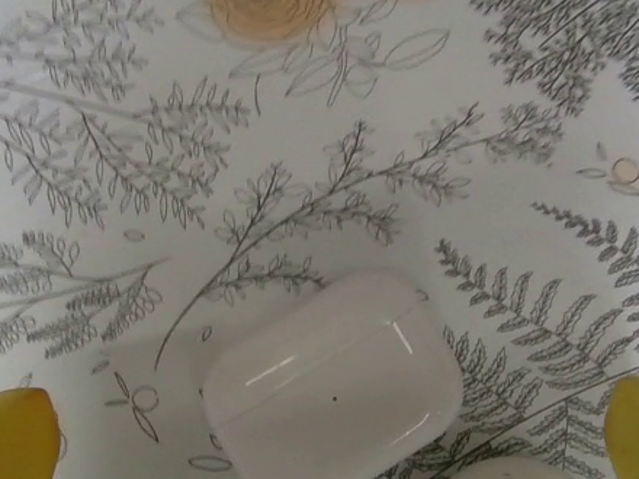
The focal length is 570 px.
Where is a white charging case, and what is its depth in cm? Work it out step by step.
Pixel: (349, 385)
Edge pixels: (230, 457), (439, 326)
Apparent size = sqrt((439 - 230)^2 + (457 - 326)^2) = 247 px
Real size: about 5.9 cm
Distance from the camera = focal length * real size / apparent size = 570 * 5.9 / 247 = 13.6 cm
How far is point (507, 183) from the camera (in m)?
0.158
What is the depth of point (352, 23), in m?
0.166
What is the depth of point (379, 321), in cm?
13.7
